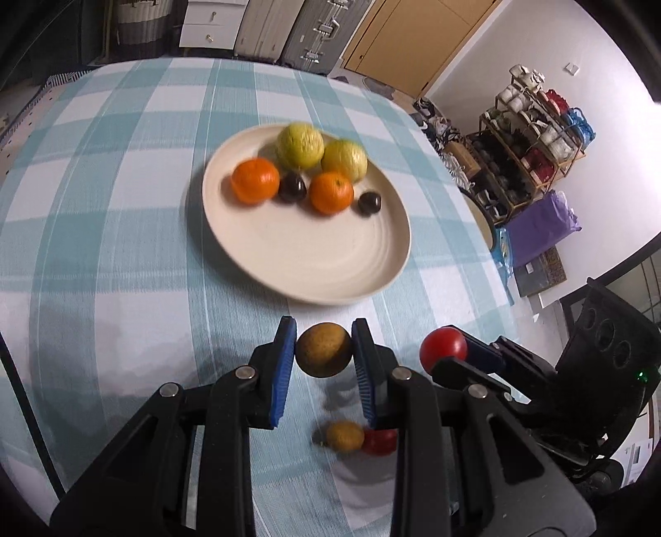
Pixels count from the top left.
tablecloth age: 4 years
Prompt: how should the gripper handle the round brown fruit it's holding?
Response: light grip, no squeezing, lower it gently

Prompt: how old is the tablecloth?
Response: The tablecloth is 4 years old.

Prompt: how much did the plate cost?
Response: Can't tell the plate's price from a photo.

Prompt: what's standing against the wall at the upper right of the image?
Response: a rack full of shoes

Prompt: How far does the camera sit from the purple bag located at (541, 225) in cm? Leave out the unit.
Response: 113.4

